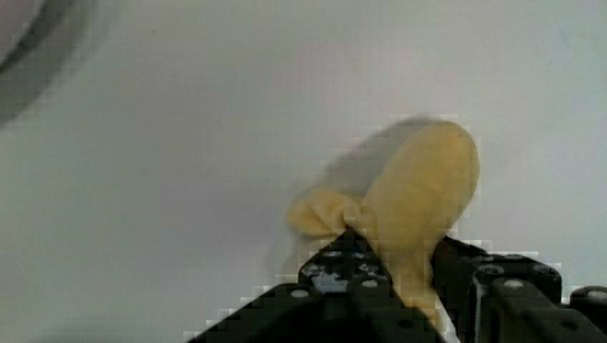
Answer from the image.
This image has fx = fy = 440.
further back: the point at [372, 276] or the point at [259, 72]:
point at [259, 72]
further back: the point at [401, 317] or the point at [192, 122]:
point at [192, 122]
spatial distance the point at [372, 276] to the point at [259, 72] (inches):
4.0
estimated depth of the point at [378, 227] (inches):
6.5
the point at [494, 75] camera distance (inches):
7.2
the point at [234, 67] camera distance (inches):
7.2
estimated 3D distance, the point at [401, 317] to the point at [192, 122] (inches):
5.0
